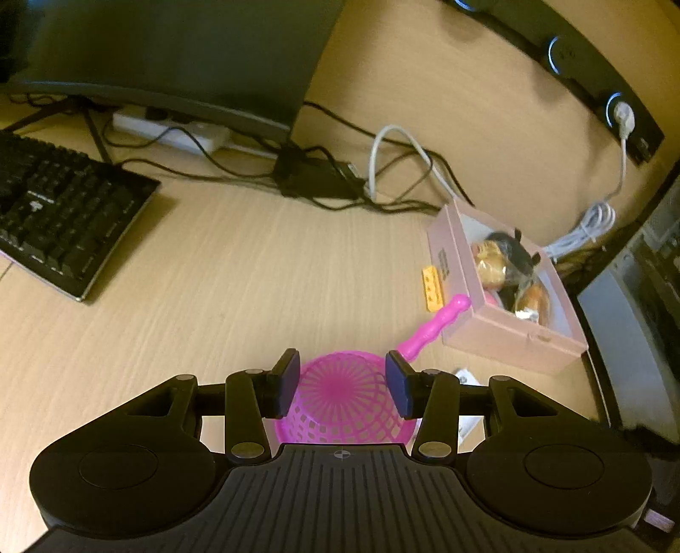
The scene depth at the surface at (444, 173) is 17.0 inches.
Measured point to point, the surface at (550, 425) and the surface at (427, 433) are 1.3 inches apart.
Measured from the camera, the surface at (550, 425) is 2.4 inches away.
From where the picture was taken, the surface at (363, 219) is about 15.8 inches away.
Along the depth axis, the surface at (441, 382) lies beyond the surface at (427, 433) by 1.0 inches.
In this photo, of the surface at (442, 412) and the surface at (479, 295), the one closer to the camera is the surface at (442, 412).
The estimated distance from the surface at (441, 382) to the surface at (479, 295) is 8.2 inches.
The segment joining the surface at (442, 412) and the surface at (363, 219) has a length of 13.5 inches.
